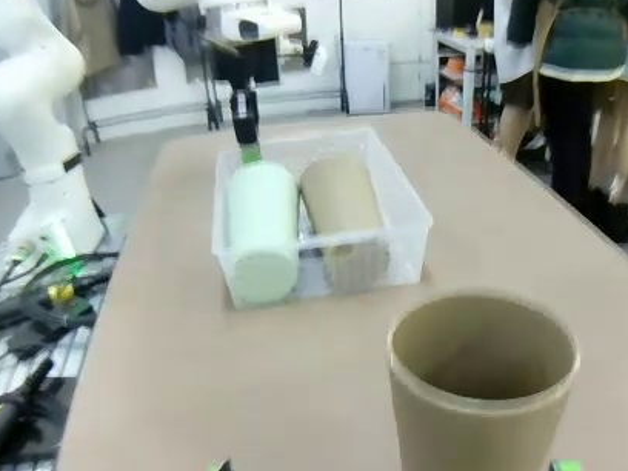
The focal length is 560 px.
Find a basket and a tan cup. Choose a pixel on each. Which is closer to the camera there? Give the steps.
Basket: at (402, 239), depth ≈ 53.2 cm
Tan cup: at (484, 364), depth ≈ 28.8 cm
Comparison: 28.8 < 53.2
Closer: tan cup
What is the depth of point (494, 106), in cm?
291.7
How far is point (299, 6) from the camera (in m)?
3.498
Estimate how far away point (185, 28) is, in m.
3.313
